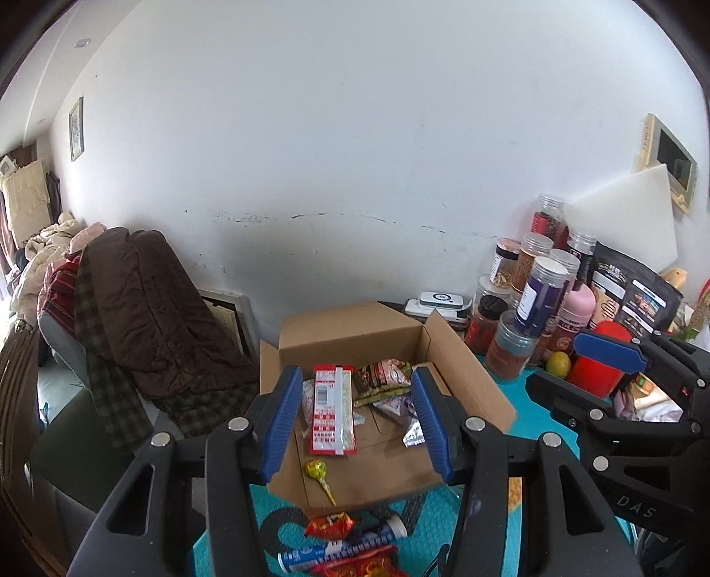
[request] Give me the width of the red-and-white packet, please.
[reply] 5.4 centimetres.
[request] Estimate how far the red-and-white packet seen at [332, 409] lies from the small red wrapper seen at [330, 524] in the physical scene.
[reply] 15.6 centimetres.
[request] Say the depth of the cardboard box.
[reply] 32.2 centimetres.
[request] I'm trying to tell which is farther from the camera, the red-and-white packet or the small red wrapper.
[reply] The red-and-white packet.
